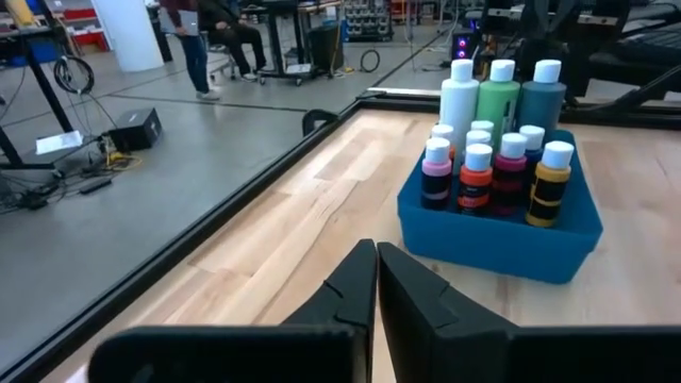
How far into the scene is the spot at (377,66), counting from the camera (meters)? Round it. 4.7 m
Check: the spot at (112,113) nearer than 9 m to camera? yes
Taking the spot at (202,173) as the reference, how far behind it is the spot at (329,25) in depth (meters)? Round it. 2.1 m
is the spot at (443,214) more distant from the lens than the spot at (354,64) no
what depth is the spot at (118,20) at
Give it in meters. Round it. 4.9 m
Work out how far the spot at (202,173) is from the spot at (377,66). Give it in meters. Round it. 3.1 m
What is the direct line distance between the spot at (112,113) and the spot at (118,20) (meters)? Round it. 1.9 m
